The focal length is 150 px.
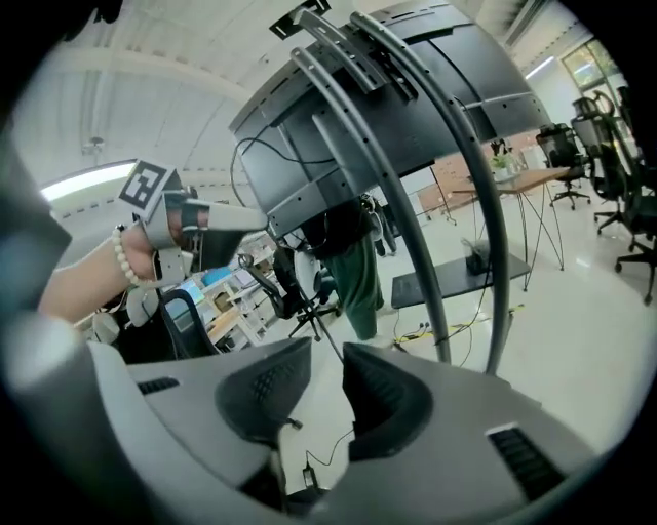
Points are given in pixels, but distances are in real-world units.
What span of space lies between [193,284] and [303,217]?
4.459ft

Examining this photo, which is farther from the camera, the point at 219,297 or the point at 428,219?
the point at 428,219

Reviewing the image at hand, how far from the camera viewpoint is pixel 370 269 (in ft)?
2.986

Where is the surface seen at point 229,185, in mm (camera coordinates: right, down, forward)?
(-2252, -1732, 3025)

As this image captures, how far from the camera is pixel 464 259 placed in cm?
50.3

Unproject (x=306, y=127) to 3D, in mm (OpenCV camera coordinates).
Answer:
(-72, -455, 435)

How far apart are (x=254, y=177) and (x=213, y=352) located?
2.889ft

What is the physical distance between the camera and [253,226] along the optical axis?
7.37 inches

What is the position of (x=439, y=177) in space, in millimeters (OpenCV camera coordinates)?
(2699, -1983, 2998)

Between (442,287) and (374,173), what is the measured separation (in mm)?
417

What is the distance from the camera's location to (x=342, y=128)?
37.9 cm

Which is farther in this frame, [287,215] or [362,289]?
[362,289]

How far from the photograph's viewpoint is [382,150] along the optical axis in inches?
11.56

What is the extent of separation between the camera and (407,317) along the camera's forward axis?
3.960ft

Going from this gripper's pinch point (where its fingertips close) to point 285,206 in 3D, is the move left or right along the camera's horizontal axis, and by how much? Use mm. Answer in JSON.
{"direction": "left", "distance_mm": 150}

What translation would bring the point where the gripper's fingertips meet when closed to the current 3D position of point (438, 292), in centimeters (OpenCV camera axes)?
(31.0, 3.6, 26.0)

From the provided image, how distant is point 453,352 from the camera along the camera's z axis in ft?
2.379

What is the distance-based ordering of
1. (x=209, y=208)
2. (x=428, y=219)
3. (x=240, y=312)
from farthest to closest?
(x=428, y=219), (x=240, y=312), (x=209, y=208)

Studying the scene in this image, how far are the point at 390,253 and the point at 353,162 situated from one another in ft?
8.371

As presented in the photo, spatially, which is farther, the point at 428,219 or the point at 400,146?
the point at 428,219

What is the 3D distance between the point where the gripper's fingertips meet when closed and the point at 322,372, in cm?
131.6

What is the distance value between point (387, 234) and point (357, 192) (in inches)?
88.89

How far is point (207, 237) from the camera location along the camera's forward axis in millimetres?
167

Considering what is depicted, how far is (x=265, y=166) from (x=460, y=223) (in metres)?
3.195

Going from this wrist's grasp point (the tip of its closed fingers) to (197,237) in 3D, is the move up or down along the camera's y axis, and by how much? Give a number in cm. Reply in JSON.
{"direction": "up", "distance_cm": 8.2}

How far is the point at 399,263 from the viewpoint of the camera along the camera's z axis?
2.212 m

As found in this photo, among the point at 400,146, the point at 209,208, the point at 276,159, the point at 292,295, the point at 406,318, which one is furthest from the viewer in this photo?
the point at 292,295
